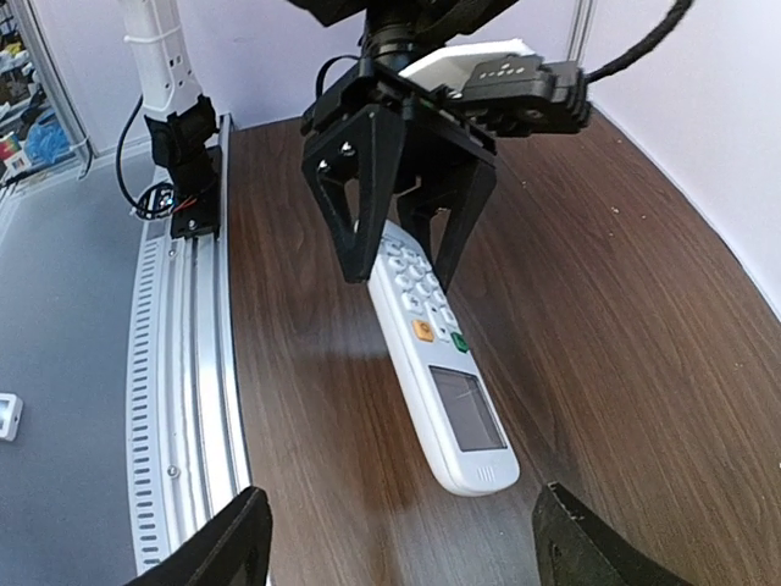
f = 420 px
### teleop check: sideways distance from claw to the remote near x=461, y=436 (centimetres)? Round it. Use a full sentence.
The horizontal offset in the image from the tool tip to the remote near x=461, y=436 is 2 centimetres to the right.

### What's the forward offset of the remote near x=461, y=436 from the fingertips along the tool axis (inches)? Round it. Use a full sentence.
Counting only the direction the gripper points, the remote near x=461, y=436 is ahead of the jaw tips by 2 inches.

